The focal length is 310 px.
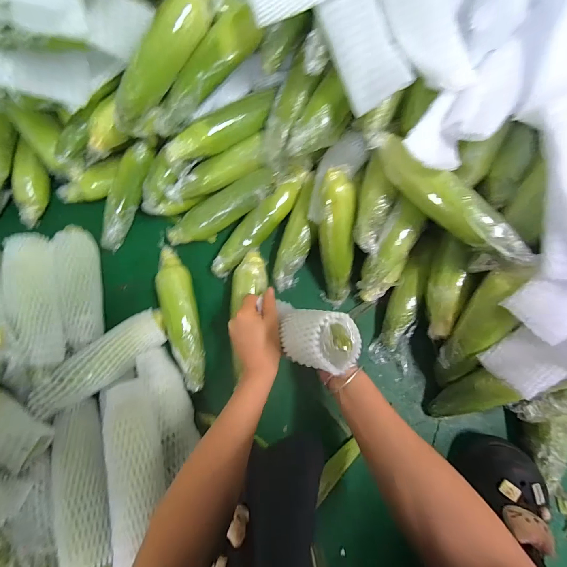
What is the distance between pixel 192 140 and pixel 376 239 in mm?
323

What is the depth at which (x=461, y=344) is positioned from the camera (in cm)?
44.6

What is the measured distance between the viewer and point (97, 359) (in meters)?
0.456

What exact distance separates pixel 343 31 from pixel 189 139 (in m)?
0.256

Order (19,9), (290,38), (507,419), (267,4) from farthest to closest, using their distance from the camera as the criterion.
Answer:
1. (507,419)
2. (290,38)
3. (267,4)
4. (19,9)

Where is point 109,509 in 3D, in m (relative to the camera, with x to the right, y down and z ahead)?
(-0.216, 0.277, 0.390)

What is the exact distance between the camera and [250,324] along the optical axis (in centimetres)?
41.9

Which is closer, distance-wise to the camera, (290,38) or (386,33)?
(386,33)

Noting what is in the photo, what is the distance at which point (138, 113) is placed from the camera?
41.7 cm

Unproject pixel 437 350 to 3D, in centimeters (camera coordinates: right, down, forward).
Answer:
(23.3, 9.9, 49.0)

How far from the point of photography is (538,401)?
0.435 m

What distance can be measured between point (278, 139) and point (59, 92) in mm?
317

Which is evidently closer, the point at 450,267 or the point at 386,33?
the point at 386,33

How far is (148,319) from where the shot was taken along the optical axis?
0.506 m

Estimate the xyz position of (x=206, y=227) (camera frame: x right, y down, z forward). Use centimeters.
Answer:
(-13.8, -10.1, 53.3)

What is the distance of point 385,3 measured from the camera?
36.9 centimetres

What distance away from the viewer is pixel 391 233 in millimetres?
454

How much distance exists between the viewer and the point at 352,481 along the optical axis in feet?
1.662

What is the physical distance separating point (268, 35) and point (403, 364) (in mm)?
543

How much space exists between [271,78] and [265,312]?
1.250ft

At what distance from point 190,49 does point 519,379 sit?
0.595 m

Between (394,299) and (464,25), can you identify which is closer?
(464,25)

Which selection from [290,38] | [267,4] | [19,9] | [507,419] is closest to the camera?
[19,9]
